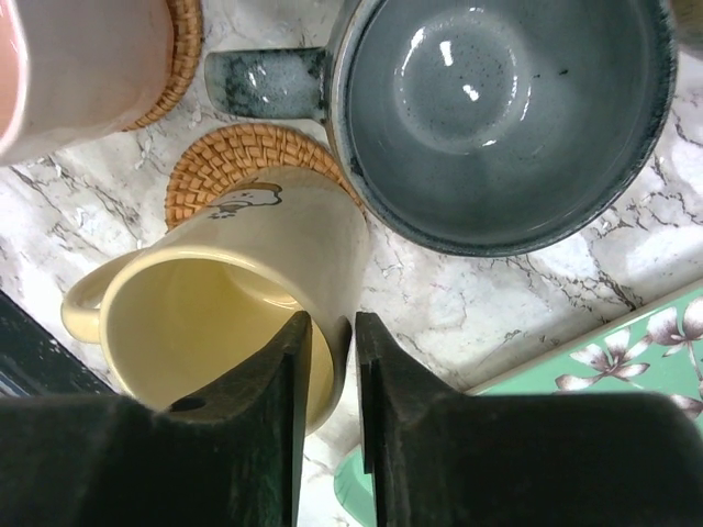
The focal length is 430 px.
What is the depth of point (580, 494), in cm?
3.0
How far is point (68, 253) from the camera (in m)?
0.25
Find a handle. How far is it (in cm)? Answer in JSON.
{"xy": [261, 82], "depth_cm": 11.4}
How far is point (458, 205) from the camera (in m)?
0.16
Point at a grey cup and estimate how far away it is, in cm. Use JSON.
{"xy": [489, 123], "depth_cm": 17.9}
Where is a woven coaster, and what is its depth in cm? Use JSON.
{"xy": [223, 158], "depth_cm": 20.8}
